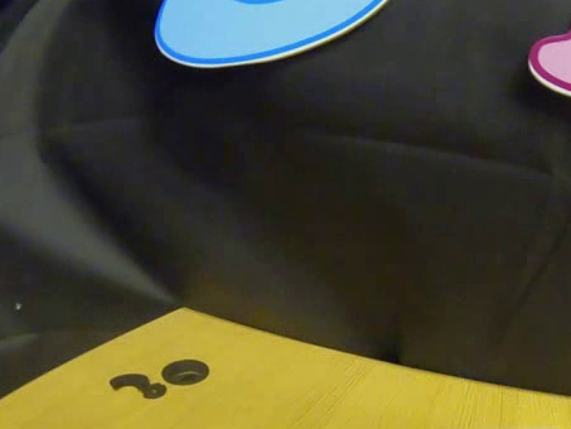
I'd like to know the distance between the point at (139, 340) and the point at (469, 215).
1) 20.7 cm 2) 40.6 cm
2) 40.6 cm
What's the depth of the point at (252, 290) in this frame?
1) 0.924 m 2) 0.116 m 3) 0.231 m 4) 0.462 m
4) 0.462 m
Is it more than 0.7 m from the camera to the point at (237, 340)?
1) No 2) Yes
1) No
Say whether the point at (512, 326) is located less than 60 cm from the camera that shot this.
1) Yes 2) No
1) Yes
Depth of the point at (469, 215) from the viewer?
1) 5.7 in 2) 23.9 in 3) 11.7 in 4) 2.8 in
3) 11.7 in
